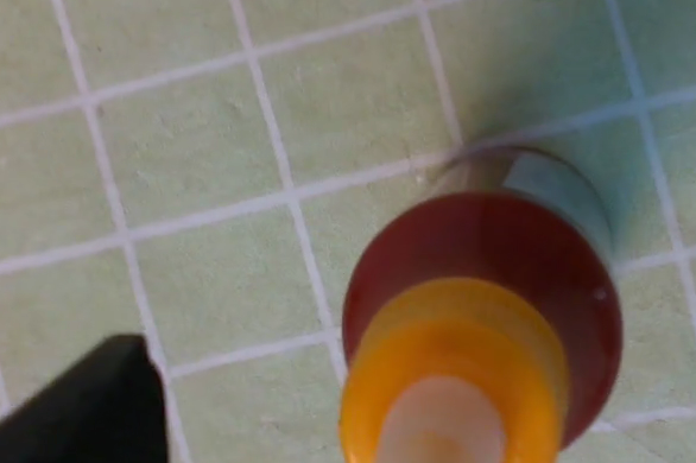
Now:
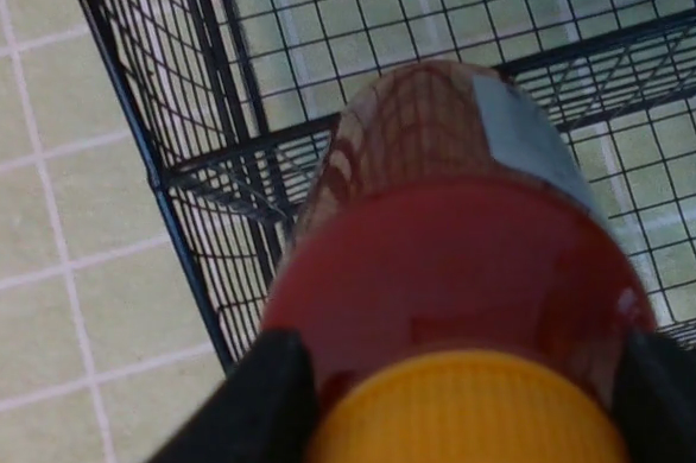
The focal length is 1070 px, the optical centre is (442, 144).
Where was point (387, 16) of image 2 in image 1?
out of view
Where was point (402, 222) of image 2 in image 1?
moved
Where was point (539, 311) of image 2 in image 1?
on the gripper
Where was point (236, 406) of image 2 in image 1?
on the gripper
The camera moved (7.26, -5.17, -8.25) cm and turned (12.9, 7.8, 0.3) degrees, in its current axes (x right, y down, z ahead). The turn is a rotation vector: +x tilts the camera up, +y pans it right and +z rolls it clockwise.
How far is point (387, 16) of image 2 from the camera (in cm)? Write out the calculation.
Same point in image 1: out of view, so can't triangulate
Depth by eye: about 37.1 cm
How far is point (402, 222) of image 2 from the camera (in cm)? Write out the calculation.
Same point in image 1: it moved, so can't triangulate
Depth by eye: about 11.7 cm
